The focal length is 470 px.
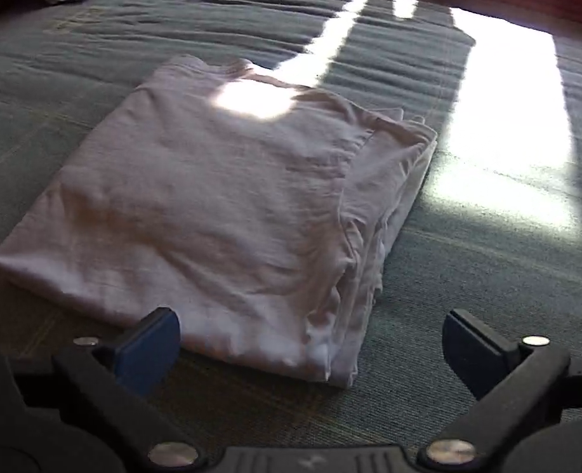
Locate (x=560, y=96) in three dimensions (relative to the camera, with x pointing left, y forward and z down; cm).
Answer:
(-31.1, 46.6, -15.6)

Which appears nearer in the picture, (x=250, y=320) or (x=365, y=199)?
(x=250, y=320)

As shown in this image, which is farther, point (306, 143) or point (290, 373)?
point (306, 143)

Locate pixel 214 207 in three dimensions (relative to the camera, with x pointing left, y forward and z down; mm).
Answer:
(47, 293, -17)

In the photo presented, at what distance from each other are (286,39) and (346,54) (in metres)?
0.08

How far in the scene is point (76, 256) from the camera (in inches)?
10.70

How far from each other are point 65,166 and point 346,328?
223 millimetres

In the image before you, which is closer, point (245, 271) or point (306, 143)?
point (245, 271)

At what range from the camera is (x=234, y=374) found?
9.34 inches

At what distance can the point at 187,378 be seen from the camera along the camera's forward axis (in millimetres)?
236

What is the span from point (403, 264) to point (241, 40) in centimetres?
38.0

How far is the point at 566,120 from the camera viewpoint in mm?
429

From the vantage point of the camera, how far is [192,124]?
0.35m

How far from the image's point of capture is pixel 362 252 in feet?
0.87

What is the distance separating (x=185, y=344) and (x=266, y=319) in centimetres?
4.4

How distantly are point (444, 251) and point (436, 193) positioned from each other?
60 millimetres

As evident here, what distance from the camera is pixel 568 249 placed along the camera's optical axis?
0.976 ft

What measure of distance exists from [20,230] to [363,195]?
225 mm

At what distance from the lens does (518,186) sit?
345 millimetres

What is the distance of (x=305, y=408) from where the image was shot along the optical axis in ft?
0.74

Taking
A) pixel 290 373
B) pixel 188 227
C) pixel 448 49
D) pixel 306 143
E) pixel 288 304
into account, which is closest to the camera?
pixel 290 373

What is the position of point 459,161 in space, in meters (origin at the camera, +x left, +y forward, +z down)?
(-0.138, 0.368, -0.060)

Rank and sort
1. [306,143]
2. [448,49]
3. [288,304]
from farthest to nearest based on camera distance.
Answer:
[448,49]
[306,143]
[288,304]
